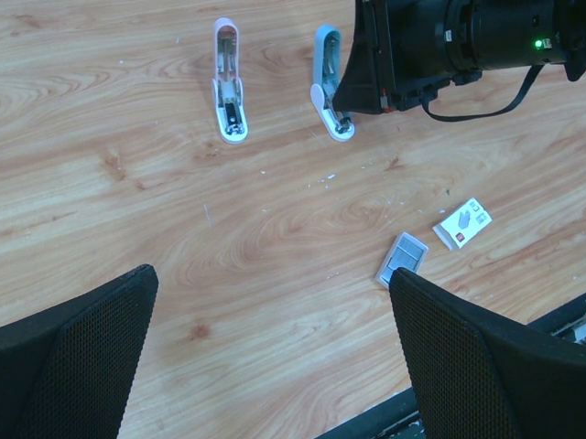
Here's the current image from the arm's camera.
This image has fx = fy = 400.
Query: How much is the distance from the spot at (483, 90) to the spot at (126, 380)? [mm] Tell me briefly.
Result: About 521 millimeters apart.
Query: Report the depth value at the spot at (126, 380). [mm] Tell me briefly.
Result: Around 117 millimeters.
Query: In the actual world, the spot at (202, 160) is how far from the spot at (585, 235)? [mm] Tell me briefly.
Result: Estimated: 435 millimeters.
Query: Estimate how far from the lens the spot at (274, 305) is. [mm] Tell me briefly.
Result: 350 millimeters or so.
